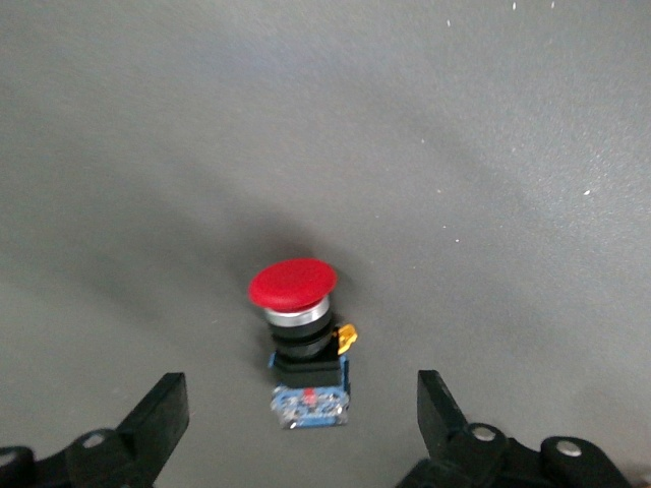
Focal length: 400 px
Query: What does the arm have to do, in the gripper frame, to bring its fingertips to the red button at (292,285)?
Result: left 0.005 m, up 0.046 m and forward 0.008 m
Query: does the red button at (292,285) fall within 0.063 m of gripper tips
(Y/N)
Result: Y
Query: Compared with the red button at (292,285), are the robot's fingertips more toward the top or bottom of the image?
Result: bottom
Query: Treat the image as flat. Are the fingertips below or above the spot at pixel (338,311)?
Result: below
